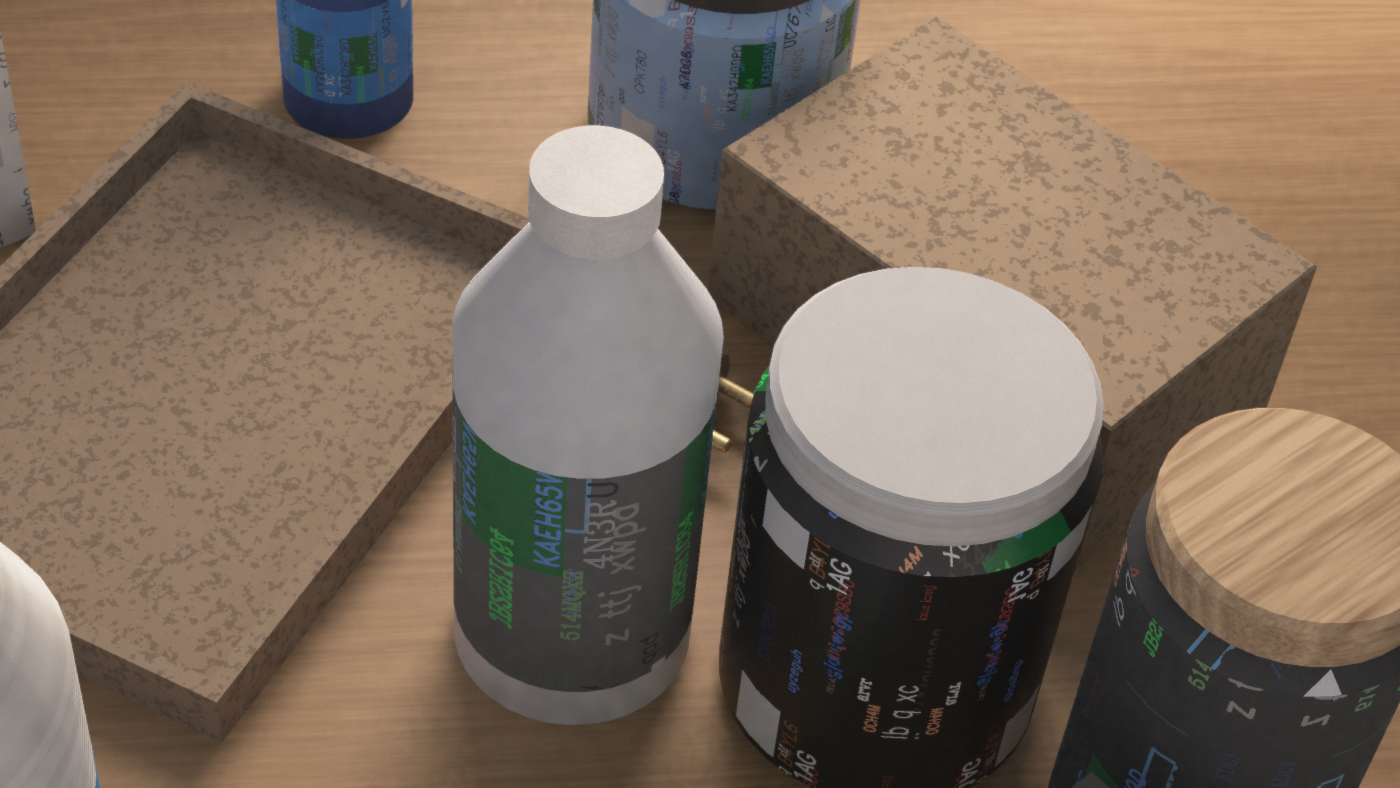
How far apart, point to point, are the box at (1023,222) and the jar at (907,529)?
17.0 centimeters
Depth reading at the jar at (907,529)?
56.0 centimeters
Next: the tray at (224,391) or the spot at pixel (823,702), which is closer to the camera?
The spot at pixel (823,702)
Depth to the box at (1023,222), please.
70.4 centimeters
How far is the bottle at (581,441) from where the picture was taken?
56.9 centimeters
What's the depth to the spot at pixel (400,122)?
80.7 centimeters
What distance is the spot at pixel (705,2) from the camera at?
72.6 centimeters
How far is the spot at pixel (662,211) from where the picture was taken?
78.8 centimeters
